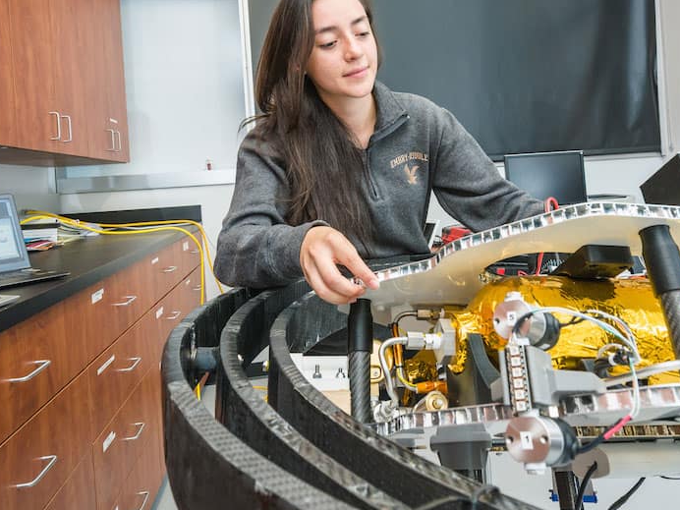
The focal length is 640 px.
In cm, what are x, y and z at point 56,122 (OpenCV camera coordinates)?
(-102, -48, 241)

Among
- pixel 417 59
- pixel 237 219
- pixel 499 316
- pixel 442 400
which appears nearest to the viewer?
pixel 499 316

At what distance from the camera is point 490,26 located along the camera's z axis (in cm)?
356

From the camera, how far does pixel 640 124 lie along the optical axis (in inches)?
144

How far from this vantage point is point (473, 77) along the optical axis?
3555mm

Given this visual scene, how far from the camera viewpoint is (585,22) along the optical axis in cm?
361

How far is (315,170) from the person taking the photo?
98cm

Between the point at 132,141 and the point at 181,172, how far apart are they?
35 cm

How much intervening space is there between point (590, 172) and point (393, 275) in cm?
344

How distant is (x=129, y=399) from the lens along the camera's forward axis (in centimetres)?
203

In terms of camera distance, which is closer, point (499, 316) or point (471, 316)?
point (499, 316)

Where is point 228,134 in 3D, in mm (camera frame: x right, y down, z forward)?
(-605, -664, 3565)

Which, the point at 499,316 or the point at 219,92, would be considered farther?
the point at 219,92

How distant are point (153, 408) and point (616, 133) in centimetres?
292

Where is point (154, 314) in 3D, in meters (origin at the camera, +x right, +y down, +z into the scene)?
(-0.67, 0.22, 2.41)

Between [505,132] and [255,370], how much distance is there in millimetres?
3265

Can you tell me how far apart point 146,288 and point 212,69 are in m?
1.70

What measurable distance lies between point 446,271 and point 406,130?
582 millimetres

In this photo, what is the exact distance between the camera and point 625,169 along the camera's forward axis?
3675 millimetres

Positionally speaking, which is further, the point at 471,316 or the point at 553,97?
the point at 553,97

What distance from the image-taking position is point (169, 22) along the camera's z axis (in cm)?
353

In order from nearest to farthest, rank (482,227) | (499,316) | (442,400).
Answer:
(499,316) → (442,400) → (482,227)

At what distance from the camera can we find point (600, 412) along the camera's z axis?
364 mm
